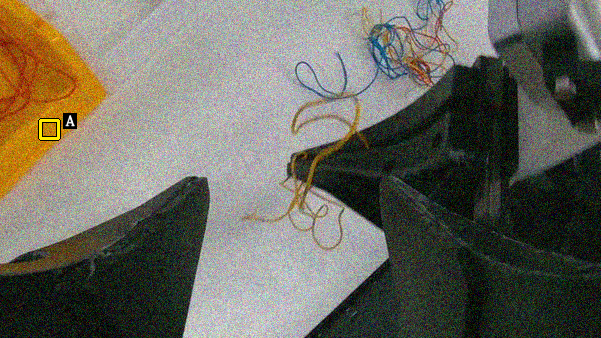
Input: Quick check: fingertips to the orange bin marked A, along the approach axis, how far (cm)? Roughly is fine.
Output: about 11 centimetres
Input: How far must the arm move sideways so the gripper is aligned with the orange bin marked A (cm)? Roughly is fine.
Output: left by 19 centimetres
